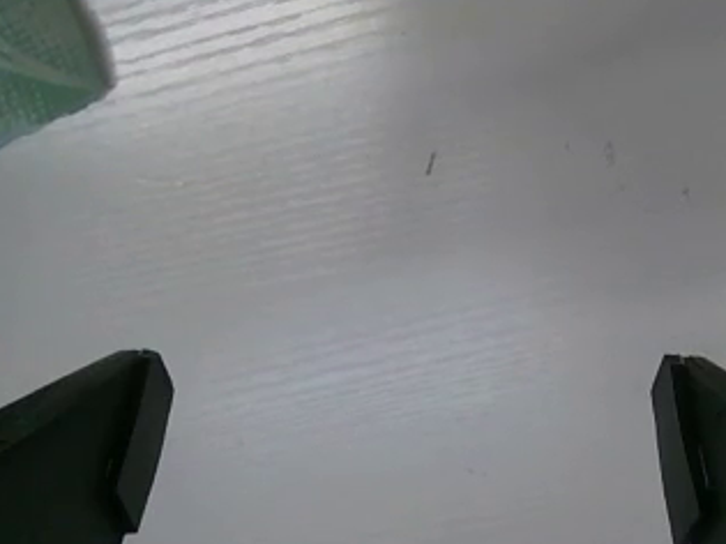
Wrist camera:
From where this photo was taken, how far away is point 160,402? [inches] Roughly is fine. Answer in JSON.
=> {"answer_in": 6}
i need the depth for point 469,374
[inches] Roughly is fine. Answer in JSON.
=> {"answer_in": 10}
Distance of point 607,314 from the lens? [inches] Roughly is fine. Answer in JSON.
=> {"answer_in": 10}
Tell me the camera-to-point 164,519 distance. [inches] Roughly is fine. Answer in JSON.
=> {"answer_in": 12}
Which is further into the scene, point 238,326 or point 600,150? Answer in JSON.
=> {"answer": "point 238,326"}
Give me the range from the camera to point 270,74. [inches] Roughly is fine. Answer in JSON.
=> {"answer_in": 9}
